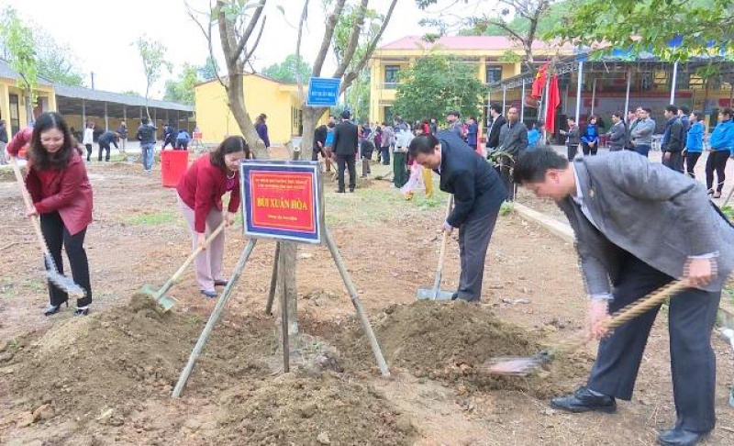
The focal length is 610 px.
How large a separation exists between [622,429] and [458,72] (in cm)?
2505

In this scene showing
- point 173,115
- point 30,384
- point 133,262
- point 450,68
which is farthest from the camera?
point 173,115

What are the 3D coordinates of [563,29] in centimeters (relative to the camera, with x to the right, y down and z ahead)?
(190, -186, 585)

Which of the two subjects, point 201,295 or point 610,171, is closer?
point 610,171

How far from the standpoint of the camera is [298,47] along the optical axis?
354cm

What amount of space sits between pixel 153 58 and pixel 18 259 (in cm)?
2454

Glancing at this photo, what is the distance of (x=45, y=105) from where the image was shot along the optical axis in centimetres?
2700

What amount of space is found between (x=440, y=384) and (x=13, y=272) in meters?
4.38

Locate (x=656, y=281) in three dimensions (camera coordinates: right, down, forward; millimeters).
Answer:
(1308, 263, 2740)

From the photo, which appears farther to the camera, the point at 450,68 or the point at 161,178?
the point at 450,68

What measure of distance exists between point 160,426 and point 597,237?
2.17m

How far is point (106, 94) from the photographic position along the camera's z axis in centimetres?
3388

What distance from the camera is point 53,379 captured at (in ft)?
10.2

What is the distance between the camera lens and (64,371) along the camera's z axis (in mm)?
3137

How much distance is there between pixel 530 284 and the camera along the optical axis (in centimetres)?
546

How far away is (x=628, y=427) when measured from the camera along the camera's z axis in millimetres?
2881

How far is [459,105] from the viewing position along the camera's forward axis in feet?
84.6

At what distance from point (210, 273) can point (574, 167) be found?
3247mm

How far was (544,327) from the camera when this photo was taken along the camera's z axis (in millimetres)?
4355

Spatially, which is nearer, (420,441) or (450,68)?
(420,441)

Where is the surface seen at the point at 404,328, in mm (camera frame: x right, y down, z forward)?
(234, 668, 3824)

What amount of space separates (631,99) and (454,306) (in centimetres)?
3123

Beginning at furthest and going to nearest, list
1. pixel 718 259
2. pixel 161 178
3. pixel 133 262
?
pixel 161 178
pixel 133 262
pixel 718 259
